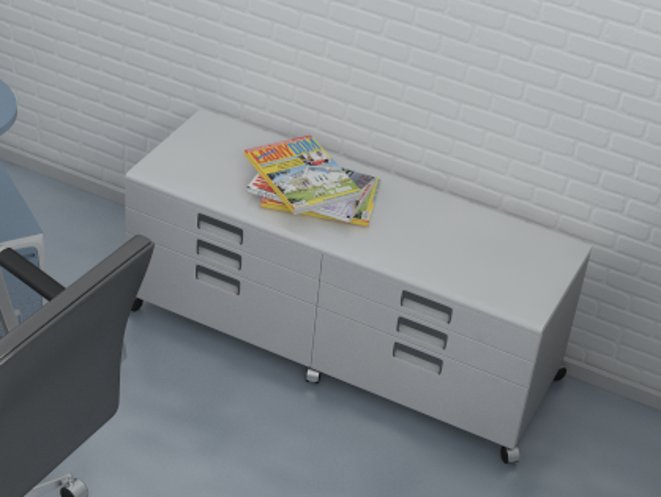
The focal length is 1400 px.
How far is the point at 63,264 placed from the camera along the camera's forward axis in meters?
4.30

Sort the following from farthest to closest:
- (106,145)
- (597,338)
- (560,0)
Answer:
1. (106,145)
2. (597,338)
3. (560,0)

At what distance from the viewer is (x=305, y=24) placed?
3.90 meters

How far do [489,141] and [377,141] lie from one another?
1.14 ft

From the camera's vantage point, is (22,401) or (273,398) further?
(273,398)

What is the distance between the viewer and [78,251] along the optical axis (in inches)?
171

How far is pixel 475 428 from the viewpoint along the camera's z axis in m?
3.77

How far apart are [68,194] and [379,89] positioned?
123cm

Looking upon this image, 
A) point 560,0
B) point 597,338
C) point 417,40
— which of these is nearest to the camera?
point 560,0

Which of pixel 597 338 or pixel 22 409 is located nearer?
pixel 22 409

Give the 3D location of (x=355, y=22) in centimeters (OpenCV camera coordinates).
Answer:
(7, -62, 383)

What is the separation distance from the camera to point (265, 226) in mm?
3742

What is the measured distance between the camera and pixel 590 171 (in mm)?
3736

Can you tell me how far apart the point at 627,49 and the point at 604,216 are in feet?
1.64

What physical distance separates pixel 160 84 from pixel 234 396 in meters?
1.01

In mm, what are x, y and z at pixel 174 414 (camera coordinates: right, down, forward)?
(-428, 454, 3826)

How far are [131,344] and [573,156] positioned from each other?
136 cm

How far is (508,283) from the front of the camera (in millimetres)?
3632

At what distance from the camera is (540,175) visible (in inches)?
150

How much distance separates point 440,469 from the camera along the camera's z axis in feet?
12.3

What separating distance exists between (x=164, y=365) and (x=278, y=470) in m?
0.51

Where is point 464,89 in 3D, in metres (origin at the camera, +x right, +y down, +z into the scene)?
(0.36, -0.43, 3.78)

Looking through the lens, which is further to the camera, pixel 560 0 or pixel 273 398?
pixel 273 398
